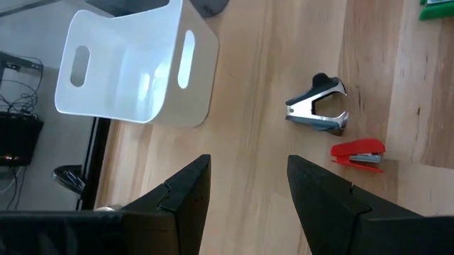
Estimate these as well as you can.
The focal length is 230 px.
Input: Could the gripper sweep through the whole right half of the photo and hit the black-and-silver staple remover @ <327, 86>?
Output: yes
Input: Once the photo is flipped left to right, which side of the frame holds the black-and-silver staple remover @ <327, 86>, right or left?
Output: left
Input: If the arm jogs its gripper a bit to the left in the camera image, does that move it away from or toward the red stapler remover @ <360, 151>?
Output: away from
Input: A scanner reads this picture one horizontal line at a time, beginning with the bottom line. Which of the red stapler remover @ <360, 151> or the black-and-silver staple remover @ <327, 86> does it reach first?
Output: the red stapler remover
